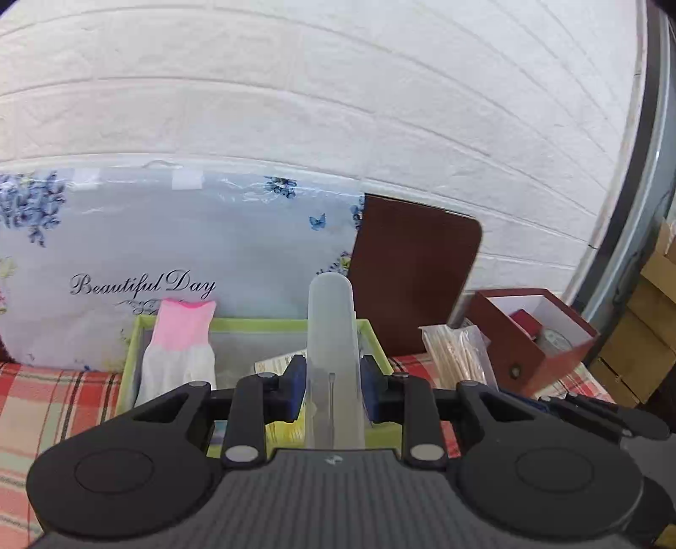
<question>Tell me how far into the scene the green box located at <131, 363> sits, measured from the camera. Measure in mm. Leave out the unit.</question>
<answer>256</answer>
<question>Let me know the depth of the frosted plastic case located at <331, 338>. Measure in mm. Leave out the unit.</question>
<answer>150</answer>
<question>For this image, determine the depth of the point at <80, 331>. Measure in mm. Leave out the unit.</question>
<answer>287</answer>
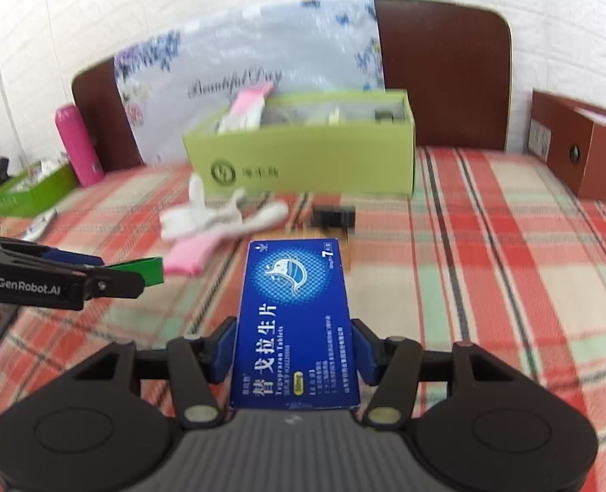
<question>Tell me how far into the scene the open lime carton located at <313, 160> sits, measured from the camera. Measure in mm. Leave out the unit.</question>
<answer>343</answer>
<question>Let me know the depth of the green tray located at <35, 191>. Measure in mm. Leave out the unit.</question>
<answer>469</answer>
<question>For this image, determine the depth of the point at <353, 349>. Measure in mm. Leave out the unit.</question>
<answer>114</answer>
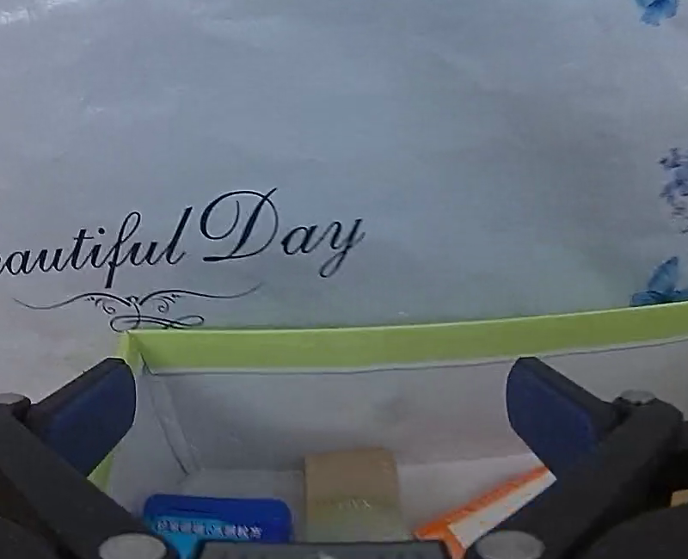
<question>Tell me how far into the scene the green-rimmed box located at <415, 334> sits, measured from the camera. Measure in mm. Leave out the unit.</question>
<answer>235</answer>
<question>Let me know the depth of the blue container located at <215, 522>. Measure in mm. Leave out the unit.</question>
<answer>209</answer>
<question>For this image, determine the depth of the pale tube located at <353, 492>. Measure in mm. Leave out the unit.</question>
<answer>266</answer>
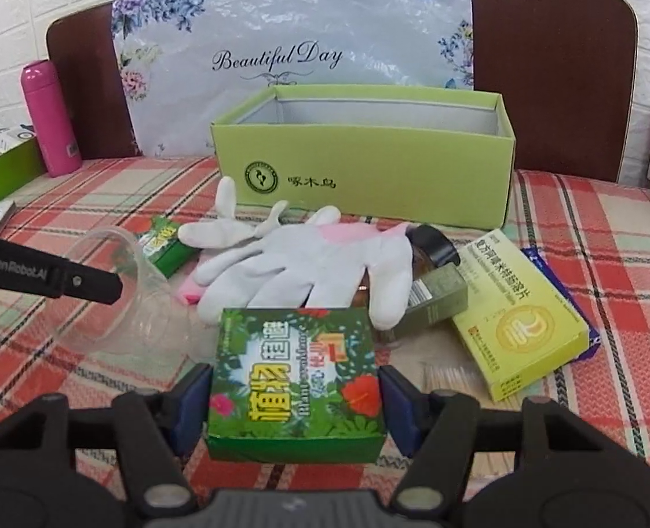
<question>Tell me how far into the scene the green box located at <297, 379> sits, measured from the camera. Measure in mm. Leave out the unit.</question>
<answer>135</answer>
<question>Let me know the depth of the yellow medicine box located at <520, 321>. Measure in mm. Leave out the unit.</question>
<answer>234</answer>
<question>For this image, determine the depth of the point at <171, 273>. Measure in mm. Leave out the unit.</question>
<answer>345</answer>
